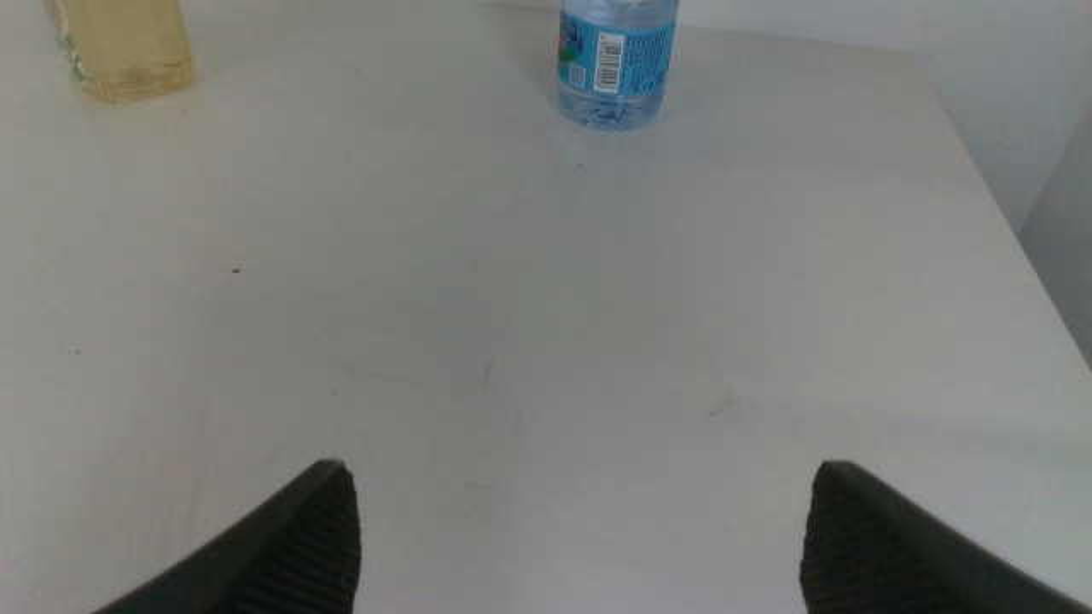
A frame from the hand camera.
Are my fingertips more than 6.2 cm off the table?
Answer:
yes
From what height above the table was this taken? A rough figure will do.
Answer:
roughly 23 cm
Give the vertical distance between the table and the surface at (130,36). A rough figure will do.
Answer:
roughly 4 cm
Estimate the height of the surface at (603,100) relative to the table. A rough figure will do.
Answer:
roughly 2 cm
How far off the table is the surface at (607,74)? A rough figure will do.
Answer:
roughly 3 cm
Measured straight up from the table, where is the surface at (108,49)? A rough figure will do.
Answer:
roughly 3 cm
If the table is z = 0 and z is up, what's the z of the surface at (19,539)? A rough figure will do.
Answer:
roughly 0 cm
